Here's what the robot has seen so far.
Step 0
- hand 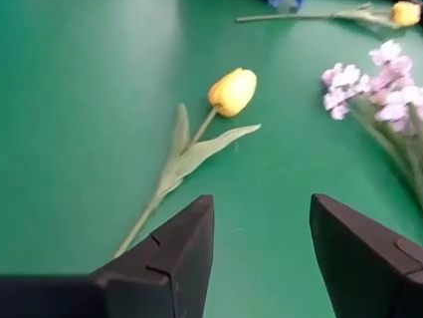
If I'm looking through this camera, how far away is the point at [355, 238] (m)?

Maybe 0.074 meters.

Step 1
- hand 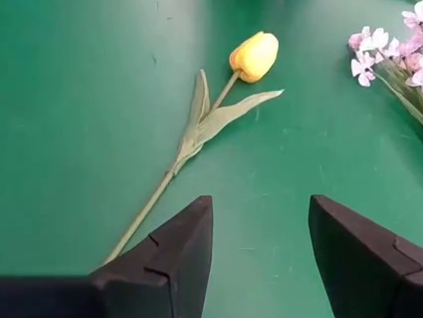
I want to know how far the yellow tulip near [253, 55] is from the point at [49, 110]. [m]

~0.165 meters

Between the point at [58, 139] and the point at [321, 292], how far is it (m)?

Around 0.206 meters.

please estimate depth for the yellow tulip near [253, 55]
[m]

It's 0.267 meters away.

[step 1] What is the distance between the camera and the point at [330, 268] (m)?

Close to 0.091 meters.

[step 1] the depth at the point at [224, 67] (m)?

Looks like 0.299 meters.

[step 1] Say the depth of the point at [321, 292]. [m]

0.204 meters.

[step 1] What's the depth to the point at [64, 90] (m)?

Looks like 0.255 meters.

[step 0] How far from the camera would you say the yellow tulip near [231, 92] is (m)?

0.281 meters, roughly.

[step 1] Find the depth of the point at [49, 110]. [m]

Somewhere near 0.243 meters.

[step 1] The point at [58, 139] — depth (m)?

0.231 meters from the camera.

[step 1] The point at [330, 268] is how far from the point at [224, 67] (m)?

My estimate is 0.240 meters.

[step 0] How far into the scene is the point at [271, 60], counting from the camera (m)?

0.376 meters, roughly.

